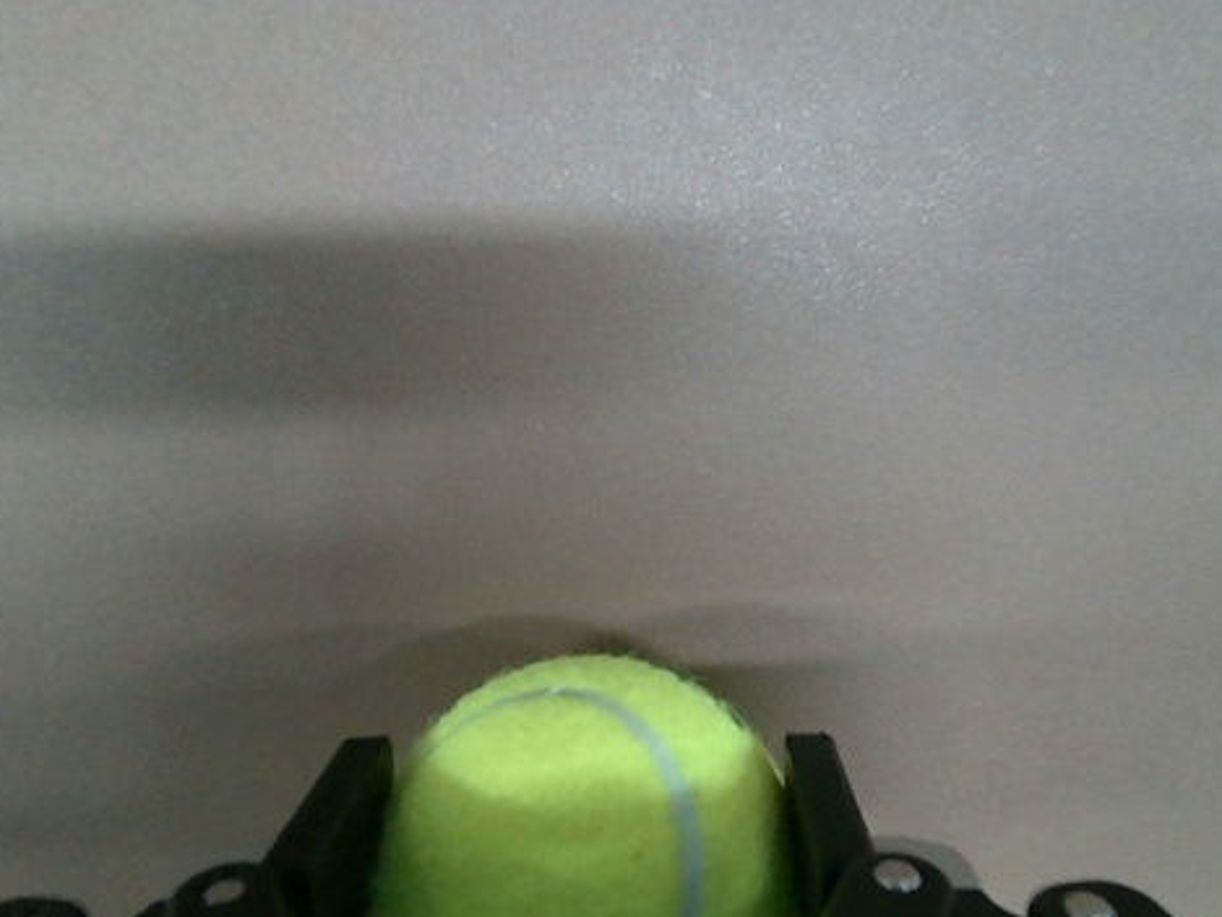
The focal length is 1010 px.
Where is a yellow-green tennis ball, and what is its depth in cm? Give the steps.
Location: (582, 871)
Edge pixels: (384, 847), (785, 847)
Span in pixels = 785 − 384 = 401 px
Real span ≈ 5.4 cm
Depth = focal length × real span ÷ span in pixels = 1010 × 5.4 ÷ 401 = 13.6 cm
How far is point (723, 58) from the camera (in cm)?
15.8
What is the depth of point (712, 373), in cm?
16.6
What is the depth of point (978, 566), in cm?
17.6
